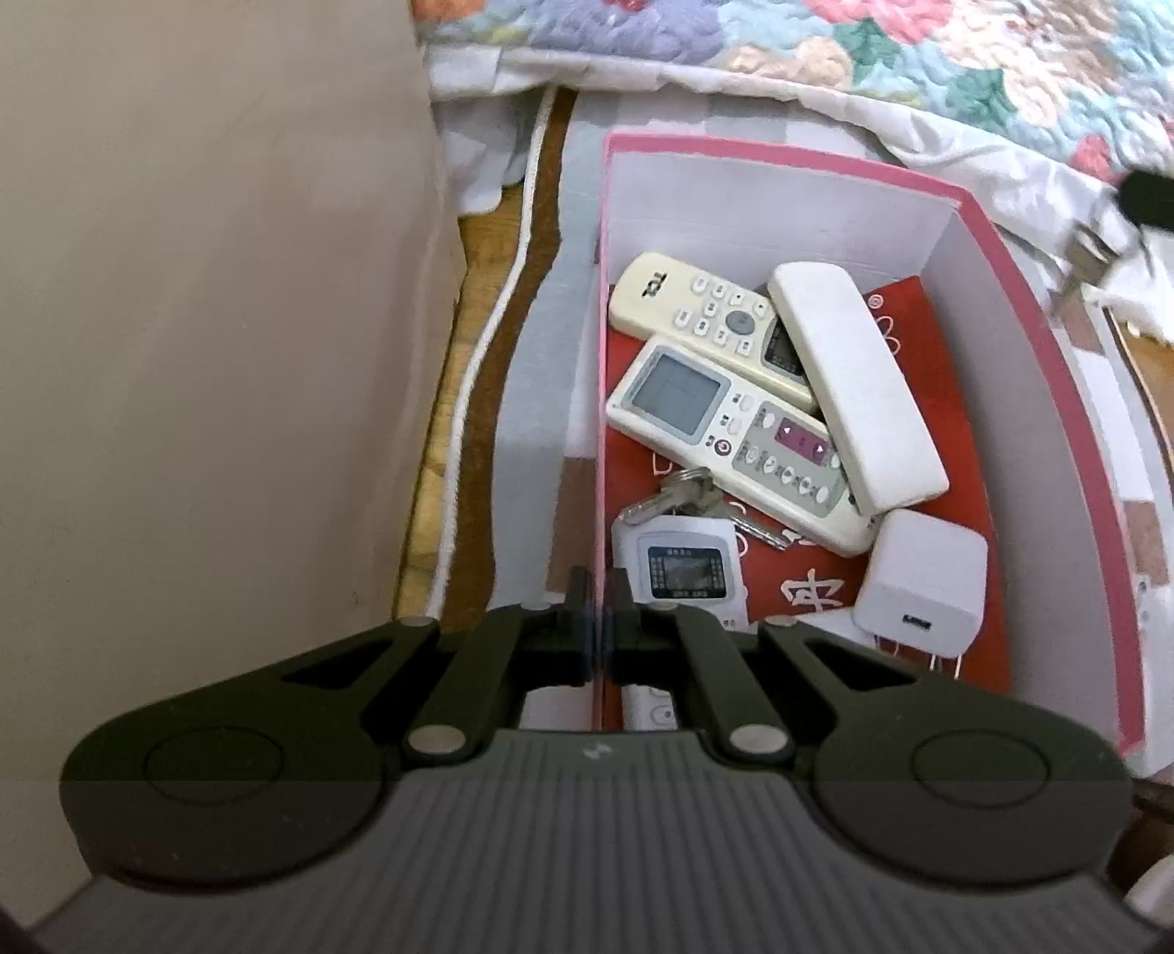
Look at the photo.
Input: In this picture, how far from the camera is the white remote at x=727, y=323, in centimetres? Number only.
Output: 27.1
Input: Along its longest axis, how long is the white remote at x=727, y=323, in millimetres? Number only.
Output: 101
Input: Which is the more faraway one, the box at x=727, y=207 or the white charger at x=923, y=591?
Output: box
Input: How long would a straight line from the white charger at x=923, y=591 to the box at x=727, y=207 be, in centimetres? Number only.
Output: 20.5
